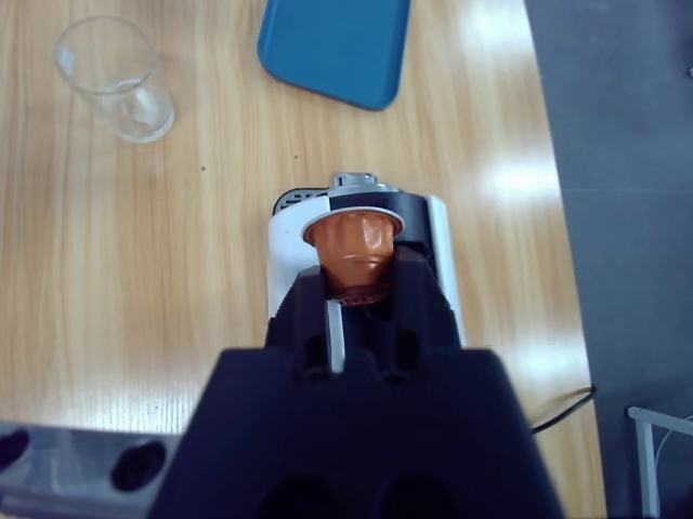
sensor-to-white coffee machine at (x=287, y=261) distance:
6.1 in
the orange capsule at (x=352, y=243) depth (from camera):
4.1 in
distance from camera to pixel (x=468, y=163):
16.7 in
measured depth of pixel (x=263, y=48):
14.4 in
pixel (x=171, y=177) depth from viewpoint:
12.9 in
pixel (x=646, y=22) z-depth:
66.4 in
farther from lens, pixel (x=616, y=101) or pixel (x=251, y=285):
Pixel (x=616, y=101)
